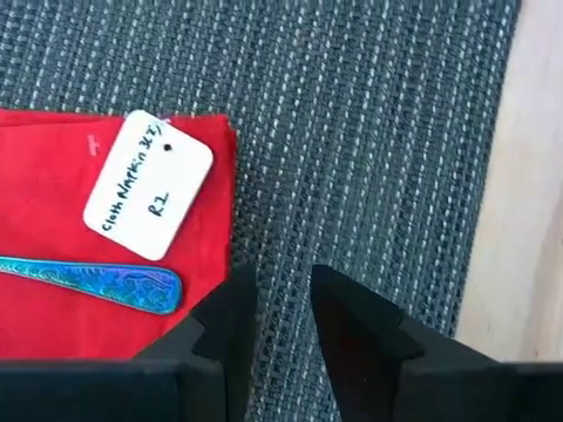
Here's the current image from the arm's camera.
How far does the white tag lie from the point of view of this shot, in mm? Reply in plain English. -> 145 mm.
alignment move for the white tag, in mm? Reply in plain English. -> Go 48 mm left and 17 mm up.
